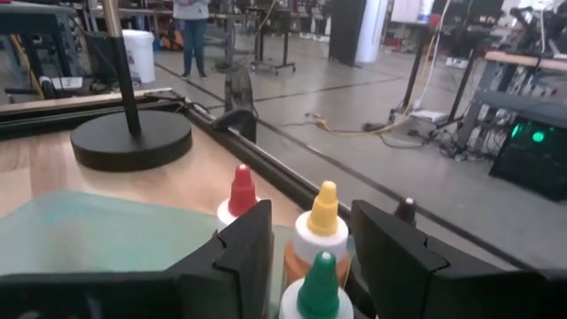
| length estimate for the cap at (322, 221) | 25 mm. |
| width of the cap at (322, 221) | 11 mm. |
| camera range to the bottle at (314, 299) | 99 mm. |
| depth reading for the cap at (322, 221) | 138 mm. |
